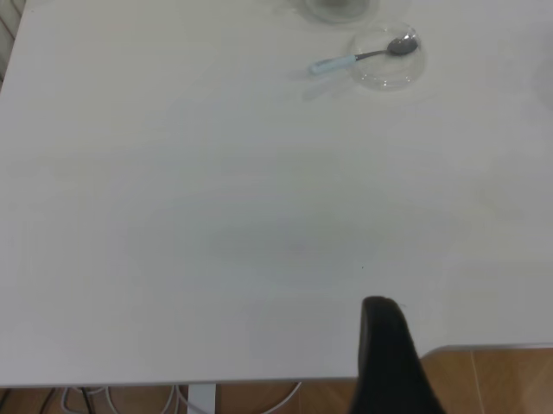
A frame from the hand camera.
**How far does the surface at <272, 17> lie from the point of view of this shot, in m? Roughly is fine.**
About 0.62 metres

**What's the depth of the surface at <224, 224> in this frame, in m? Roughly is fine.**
About 0.51 metres

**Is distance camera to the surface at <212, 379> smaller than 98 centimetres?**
Yes

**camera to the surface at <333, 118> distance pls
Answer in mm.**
About 557 millimetres

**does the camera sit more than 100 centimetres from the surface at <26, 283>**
No

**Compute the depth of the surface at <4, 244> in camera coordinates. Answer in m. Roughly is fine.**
About 0.50 metres

